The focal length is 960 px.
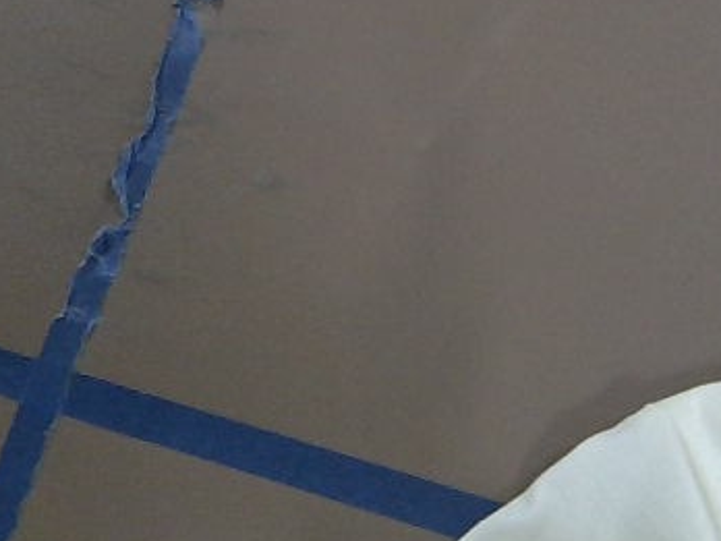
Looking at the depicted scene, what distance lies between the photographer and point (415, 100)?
23.5 cm

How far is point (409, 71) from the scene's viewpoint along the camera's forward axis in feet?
0.778

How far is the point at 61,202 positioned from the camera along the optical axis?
0.234 metres

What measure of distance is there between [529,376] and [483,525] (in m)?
0.034

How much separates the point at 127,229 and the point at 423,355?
0.251 feet

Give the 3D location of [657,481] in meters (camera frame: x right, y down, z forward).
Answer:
(0.064, 0.045, 0.211)

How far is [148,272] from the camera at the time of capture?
22.9 cm

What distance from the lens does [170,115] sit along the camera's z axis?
0.237 meters

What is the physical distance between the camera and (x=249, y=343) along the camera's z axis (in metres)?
0.224

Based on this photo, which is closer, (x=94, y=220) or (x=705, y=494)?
(x=705, y=494)

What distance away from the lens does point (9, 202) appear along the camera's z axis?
234 mm

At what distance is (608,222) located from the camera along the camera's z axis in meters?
0.227

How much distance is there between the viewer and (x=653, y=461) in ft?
0.696

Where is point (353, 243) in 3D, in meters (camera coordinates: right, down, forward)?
(-0.002, -0.006, 0.228)

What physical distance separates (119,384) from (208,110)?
69mm

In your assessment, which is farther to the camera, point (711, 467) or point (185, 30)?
point (185, 30)

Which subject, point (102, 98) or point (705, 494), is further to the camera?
point (102, 98)

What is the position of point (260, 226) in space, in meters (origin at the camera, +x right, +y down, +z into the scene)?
(-0.024, -0.010, 0.230)

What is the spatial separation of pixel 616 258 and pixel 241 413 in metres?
0.094

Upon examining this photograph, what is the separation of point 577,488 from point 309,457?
2.31 inches

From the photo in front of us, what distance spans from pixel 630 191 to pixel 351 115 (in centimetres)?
7.0
